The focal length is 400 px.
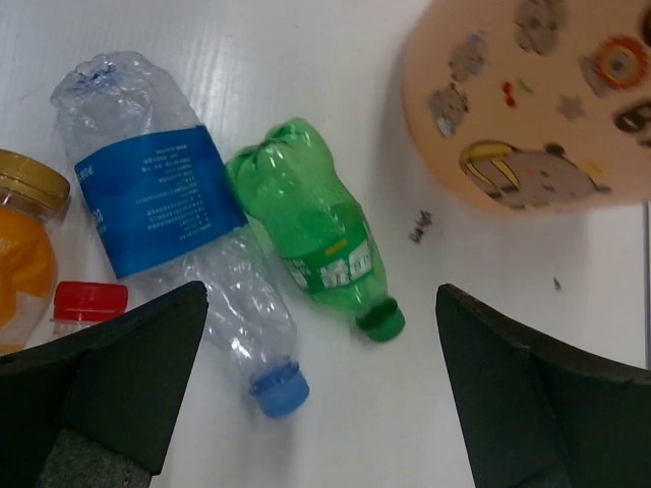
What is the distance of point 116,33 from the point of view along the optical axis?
24.0 centimetres

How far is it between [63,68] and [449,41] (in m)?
0.228

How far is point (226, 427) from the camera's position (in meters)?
0.246

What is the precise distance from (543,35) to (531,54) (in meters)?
0.011

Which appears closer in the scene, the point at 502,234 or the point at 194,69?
the point at 194,69

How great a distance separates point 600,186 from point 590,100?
0.212 feet

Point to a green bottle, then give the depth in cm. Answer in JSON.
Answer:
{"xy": [310, 239], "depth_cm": 22.4}

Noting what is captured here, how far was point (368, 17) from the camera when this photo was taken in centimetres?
31.9

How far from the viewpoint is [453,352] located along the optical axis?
0.416ft

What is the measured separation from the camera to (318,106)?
0.961ft

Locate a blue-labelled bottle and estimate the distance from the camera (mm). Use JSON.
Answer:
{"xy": [152, 192], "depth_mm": 196}

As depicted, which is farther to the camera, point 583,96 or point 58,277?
point 58,277

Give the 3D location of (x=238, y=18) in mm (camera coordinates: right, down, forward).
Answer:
(-66, -154, 273)

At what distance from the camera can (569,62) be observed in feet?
0.608

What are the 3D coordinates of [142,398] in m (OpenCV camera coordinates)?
(-0.050, 0.041, 0.103)

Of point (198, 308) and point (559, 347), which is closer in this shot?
point (559, 347)

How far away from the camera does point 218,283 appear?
24.0 centimetres

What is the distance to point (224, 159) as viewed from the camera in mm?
261

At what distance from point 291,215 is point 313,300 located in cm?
6.5
